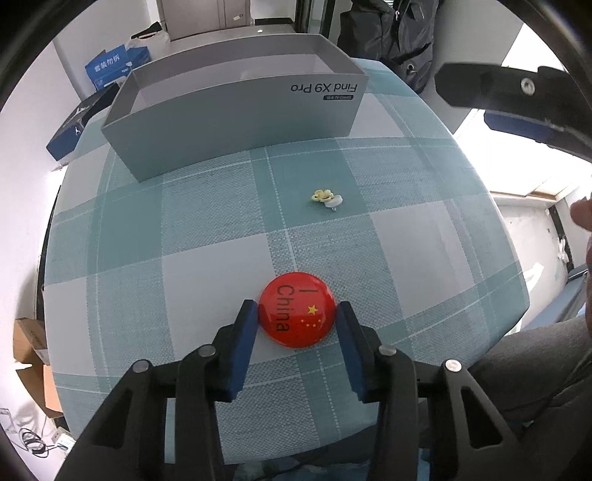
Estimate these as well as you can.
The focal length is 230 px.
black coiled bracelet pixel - not in view
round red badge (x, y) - [297, 308]
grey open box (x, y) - [236, 122]
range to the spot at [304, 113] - 14 cm
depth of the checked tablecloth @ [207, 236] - 14 cm
